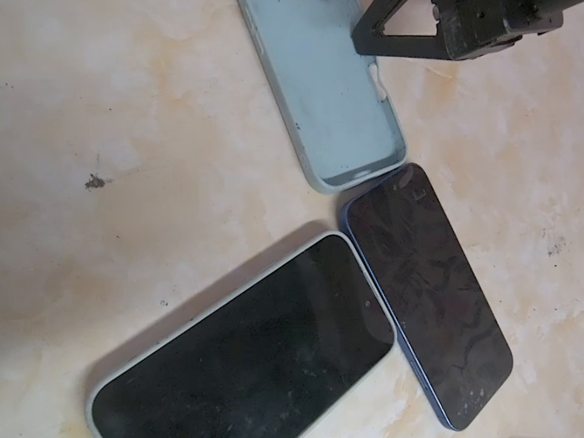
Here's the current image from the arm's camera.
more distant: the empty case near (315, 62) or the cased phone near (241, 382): empty case
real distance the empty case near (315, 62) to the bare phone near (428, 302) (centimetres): 15
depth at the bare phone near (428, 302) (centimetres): 26
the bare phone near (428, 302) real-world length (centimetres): 15
